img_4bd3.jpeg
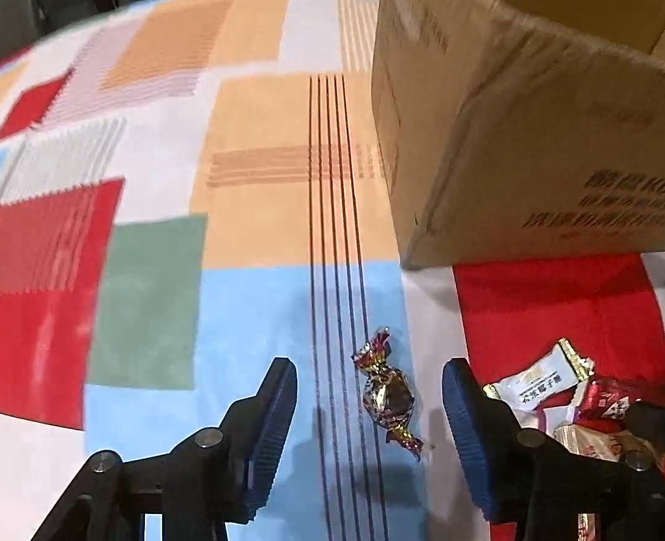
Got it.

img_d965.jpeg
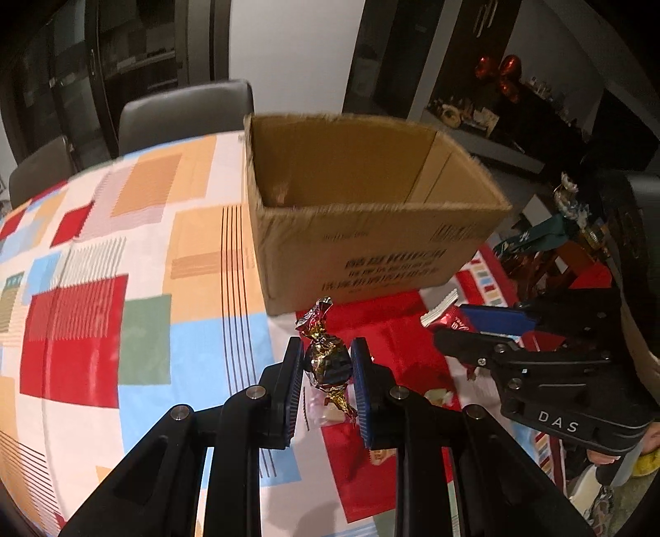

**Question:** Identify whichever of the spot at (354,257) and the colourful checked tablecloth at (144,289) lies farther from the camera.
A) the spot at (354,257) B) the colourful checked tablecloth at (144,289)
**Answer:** B) the colourful checked tablecloth at (144,289)

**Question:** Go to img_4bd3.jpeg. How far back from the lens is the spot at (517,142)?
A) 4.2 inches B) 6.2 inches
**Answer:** A) 4.2 inches

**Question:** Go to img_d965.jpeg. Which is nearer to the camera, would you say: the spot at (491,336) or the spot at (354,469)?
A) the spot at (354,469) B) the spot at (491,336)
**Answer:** B) the spot at (491,336)

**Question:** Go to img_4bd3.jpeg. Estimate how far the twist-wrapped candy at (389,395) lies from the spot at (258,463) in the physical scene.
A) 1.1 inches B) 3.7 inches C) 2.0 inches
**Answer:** B) 3.7 inches

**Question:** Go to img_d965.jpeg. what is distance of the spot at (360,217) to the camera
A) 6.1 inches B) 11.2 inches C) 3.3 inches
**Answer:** A) 6.1 inches

